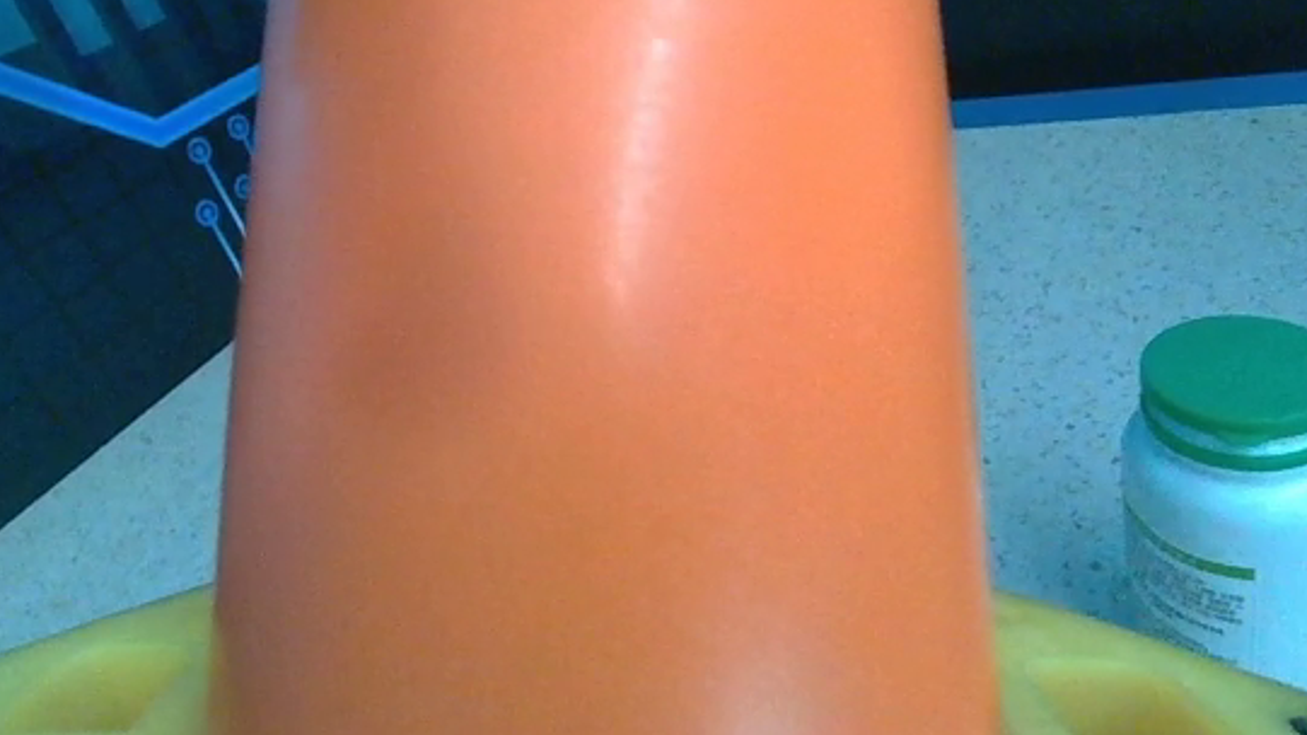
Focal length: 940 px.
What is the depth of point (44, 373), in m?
0.56
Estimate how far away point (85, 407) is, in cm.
57.8
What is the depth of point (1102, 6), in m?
0.57
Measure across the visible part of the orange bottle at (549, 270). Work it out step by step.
Real span: about 4.6 cm
Endpoints: (247, 270), (960, 270)
Span in pixels = 960 - 247 = 713 px
